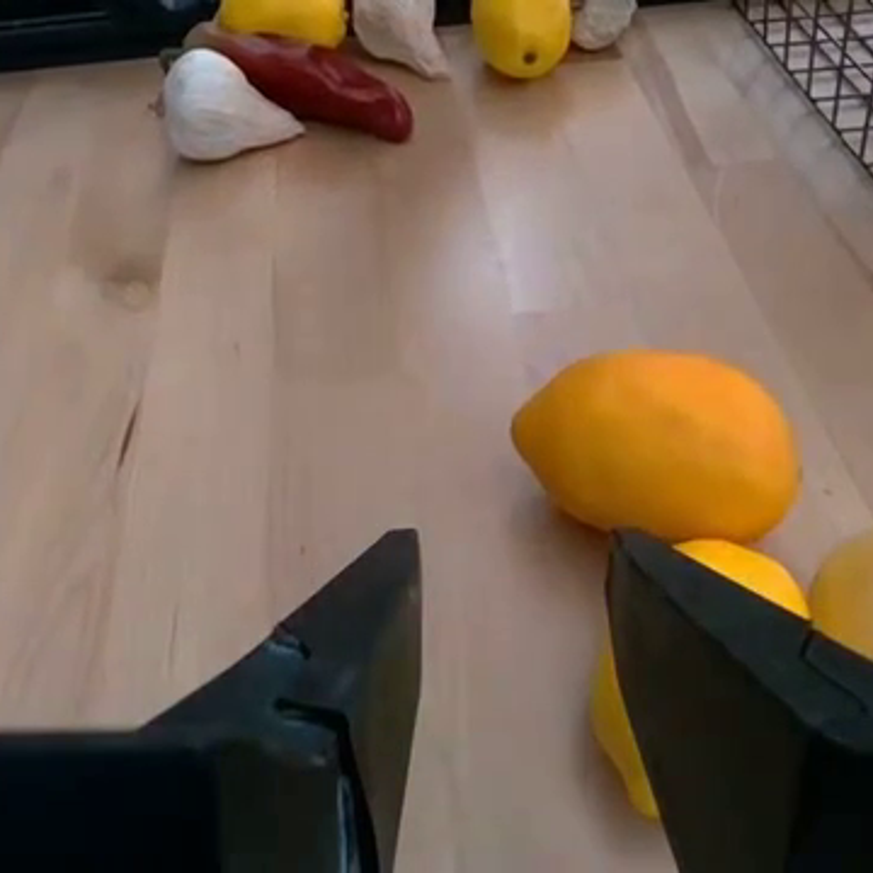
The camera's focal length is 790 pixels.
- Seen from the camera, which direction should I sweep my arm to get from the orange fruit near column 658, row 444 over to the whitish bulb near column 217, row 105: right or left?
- Left
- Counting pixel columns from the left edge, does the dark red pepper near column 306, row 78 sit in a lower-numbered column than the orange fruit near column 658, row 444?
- Yes
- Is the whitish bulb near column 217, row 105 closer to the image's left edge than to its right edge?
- Yes
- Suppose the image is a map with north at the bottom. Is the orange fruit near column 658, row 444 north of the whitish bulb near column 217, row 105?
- Yes
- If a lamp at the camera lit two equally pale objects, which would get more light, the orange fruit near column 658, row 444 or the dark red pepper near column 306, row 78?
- The orange fruit
